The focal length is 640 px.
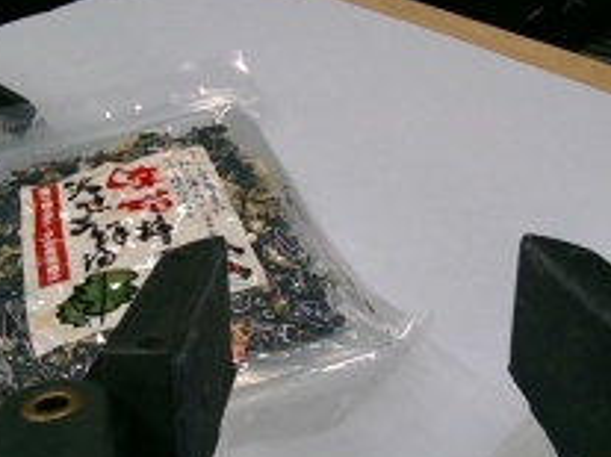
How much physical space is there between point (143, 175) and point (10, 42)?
26.7cm

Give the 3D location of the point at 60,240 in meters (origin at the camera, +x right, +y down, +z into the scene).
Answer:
(-0.114, 0.006, 0.300)

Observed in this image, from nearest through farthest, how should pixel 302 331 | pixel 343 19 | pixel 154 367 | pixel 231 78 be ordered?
pixel 154 367, pixel 302 331, pixel 231 78, pixel 343 19

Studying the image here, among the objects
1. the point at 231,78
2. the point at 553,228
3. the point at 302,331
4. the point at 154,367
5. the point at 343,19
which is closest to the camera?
the point at 154,367

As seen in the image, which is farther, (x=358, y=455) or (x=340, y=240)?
(x=340, y=240)

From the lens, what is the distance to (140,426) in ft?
0.236

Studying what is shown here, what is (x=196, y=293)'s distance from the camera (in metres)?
0.085

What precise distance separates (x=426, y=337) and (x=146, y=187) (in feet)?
0.524

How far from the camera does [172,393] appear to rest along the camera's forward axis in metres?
0.071

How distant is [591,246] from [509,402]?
0.333 feet

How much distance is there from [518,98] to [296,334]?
9.26 inches

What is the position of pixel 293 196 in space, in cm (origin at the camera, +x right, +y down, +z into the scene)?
(-0.6, -1.7, 33.1)

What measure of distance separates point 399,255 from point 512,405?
92 mm

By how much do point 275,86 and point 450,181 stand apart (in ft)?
0.502

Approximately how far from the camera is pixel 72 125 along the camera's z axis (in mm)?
410

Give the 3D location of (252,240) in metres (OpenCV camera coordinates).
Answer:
(-0.024, 0.005, 0.294)

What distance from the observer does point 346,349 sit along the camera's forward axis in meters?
0.264

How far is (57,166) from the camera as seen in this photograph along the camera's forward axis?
0.355 meters

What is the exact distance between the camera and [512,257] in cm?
29.8

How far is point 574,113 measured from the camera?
384 millimetres

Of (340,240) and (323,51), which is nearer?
(340,240)

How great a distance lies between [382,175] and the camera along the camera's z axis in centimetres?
35.3
